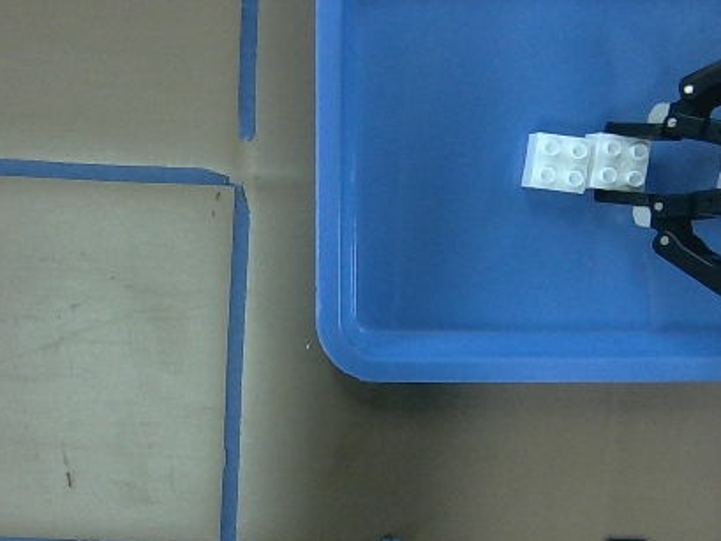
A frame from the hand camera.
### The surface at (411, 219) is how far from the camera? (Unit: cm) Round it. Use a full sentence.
Measured from the camera, the surface at (411, 219) is 50 cm away.

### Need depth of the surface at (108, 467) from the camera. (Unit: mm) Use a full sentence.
Along the camera's viewing axis, the surface at (108, 467) is 511 mm out.

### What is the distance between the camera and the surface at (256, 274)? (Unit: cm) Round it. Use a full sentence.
The camera sees the surface at (256, 274) at a depth of 50 cm.

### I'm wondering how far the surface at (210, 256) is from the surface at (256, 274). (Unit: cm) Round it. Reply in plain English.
Straight-line distance, the surface at (256, 274) to the surface at (210, 256): 3 cm.

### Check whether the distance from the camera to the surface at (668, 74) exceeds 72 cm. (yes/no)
no

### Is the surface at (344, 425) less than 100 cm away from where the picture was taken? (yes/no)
yes

